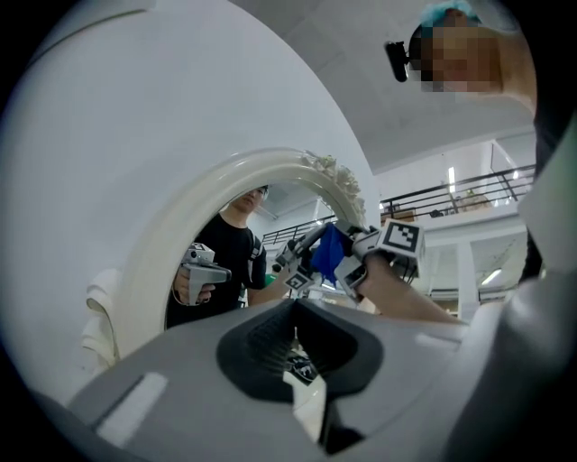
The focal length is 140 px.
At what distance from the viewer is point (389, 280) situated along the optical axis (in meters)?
0.17

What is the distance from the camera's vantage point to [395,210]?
7.786ft

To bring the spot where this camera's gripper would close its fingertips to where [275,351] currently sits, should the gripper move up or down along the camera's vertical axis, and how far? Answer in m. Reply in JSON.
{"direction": "down", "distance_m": 0.031}

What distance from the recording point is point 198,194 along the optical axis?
12.5 cm

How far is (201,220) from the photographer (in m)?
0.13

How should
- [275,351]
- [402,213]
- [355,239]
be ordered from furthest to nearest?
[402,213]
[355,239]
[275,351]

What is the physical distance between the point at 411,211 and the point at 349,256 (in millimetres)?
2834

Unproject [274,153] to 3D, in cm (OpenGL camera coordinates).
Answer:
(-2.6, 12.7, -19.9)

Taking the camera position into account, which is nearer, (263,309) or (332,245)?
(263,309)

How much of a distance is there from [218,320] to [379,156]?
4.12 meters

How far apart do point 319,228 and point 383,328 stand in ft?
0.93

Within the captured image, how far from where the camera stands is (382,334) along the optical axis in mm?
49

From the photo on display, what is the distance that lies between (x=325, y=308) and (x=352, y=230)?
0.658 feet

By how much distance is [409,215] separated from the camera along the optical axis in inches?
80.11

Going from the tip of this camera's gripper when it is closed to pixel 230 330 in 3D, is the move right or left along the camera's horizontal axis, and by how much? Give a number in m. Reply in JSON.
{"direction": "left", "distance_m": 0.039}

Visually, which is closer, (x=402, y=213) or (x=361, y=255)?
(x=361, y=255)

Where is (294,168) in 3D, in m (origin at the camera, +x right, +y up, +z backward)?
(0.006, 0.117, -0.230)

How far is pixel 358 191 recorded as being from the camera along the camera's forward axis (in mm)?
343

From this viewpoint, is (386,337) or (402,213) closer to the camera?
(386,337)

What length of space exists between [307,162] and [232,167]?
15.5 cm

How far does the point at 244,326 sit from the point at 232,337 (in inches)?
0.42

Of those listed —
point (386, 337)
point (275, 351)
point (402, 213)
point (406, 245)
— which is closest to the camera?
point (386, 337)

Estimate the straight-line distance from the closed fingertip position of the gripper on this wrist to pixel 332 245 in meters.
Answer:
0.20

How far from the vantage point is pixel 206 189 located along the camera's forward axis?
0.429 ft

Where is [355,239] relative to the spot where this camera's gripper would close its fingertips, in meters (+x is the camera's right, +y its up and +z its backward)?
(0.115, 0.041, -0.132)

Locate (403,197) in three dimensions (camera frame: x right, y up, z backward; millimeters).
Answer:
(2356, 754, -2317)

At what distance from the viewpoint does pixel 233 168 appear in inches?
6.01
